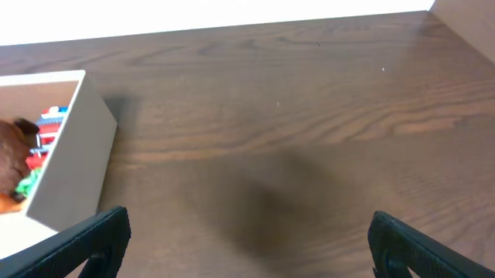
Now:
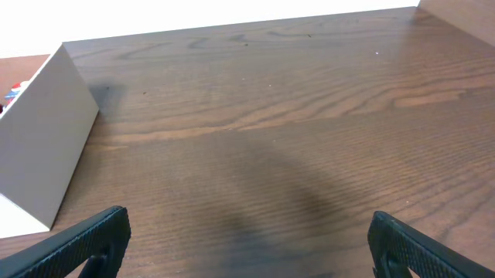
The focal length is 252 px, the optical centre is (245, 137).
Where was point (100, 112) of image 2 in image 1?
[118, 127]
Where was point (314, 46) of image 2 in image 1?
[322, 58]
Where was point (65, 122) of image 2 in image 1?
[92, 147]
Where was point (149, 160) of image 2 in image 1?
[168, 181]
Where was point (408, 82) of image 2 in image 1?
[410, 105]
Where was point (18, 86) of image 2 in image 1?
[48, 112]
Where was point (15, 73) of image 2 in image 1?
[42, 96]
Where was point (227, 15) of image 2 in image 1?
[238, 16]
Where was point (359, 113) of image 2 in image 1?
[360, 139]
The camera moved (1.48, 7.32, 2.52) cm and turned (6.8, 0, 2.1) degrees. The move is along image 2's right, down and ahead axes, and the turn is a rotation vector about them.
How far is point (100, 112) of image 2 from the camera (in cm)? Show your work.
In image 1: (118, 127)
Lens distortion: small
Without the rotation = (118, 127) rotated by (-6.8, 0, -2.1) degrees = (118, 162)
Disparity in y = 162 - 112 = 50 px
Pixels from centre = 162 - 137 = 25 px
Depth = (focal length * move down - pixels from centre * move ahead) / disparity = (252 * 7.32 - 25 * 2.52) / 50 = (1844.64 - 63) / 50 = 1781.64 / 50 = 35.6 cm
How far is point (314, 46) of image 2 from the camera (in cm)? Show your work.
In image 1: (322, 58)
Lens distortion: small
Without the rotation = (322, 58) rotated by (-6.8, 0, -2.1) degrees = (317, 87)
Disparity in y = 87 - 46 = 41 px
Pixels from centre = 87 - 137 = -50 px
Depth = (focal length * move down - pixels from centre * move ahead) / disparity = (252 * 7.32 - (-50) * 2.52) / 41 = (1844.64 - (-126)) / 41 = 1970.64 / 41 = 48.1 cm
